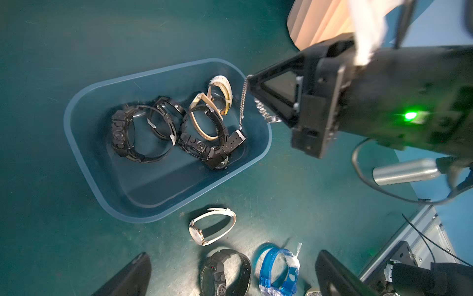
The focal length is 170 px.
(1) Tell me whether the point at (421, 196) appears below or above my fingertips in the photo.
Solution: Above
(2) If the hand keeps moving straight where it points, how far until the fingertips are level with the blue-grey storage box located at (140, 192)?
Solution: ~123 millimeters
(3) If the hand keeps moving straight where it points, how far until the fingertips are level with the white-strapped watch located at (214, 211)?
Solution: ~132 millimeters
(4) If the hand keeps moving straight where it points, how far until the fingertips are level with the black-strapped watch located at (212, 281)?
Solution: ~59 millimeters
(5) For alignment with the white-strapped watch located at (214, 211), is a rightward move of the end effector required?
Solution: No
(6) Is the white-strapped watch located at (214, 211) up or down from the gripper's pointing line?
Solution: Down
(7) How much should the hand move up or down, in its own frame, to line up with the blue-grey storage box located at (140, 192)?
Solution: 59 millimeters down
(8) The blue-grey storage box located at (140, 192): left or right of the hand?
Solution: Left
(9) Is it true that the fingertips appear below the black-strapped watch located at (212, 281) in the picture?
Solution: No
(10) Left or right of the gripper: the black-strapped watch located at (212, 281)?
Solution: Left
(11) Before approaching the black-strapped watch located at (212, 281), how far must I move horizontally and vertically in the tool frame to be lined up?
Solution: 27 millimeters left; 140 millimeters down
